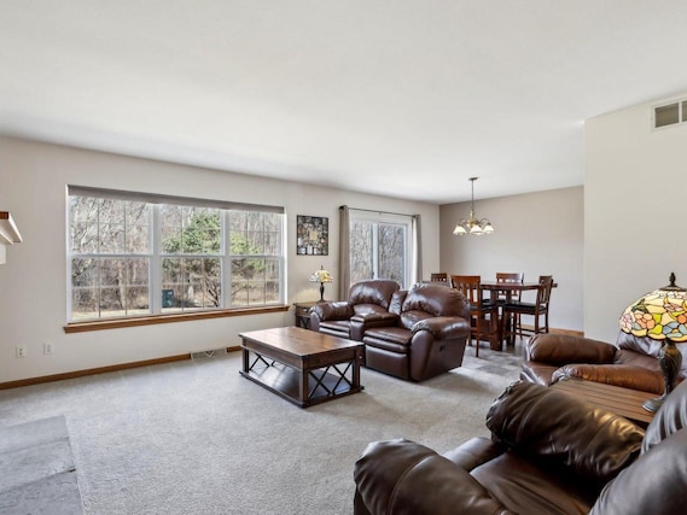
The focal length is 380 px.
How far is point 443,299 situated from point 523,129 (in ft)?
6.38

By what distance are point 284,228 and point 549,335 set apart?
3.90 metres

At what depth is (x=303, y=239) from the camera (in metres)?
5.94

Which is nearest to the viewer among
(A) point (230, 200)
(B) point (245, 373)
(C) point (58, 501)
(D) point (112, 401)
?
(C) point (58, 501)

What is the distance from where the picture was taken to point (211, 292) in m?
5.10

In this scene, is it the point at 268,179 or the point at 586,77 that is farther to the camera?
the point at 268,179

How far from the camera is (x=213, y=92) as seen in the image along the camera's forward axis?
280 centimetres

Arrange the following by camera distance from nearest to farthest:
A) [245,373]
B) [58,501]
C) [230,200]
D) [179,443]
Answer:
1. [58,501]
2. [179,443]
3. [245,373]
4. [230,200]

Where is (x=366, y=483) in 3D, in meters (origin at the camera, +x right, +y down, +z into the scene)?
(0.07, 0.69, 1.18)

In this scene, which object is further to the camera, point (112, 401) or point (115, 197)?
point (115, 197)

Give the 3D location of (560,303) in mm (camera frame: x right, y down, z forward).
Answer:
(3765, 797, 6731)

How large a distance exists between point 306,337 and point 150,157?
277cm

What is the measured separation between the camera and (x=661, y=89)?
2.82 m

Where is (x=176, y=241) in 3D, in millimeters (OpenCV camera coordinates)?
(-2112, -198, 4799)

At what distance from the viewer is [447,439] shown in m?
2.66

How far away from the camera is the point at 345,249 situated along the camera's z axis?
252 inches

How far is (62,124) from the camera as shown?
3.33 m

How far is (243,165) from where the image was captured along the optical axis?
191 inches

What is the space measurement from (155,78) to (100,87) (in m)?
0.45

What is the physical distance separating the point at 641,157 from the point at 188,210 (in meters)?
4.72

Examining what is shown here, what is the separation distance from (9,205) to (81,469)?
9.32 ft

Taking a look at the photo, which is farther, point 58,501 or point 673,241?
point 673,241

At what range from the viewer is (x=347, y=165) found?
16.3ft
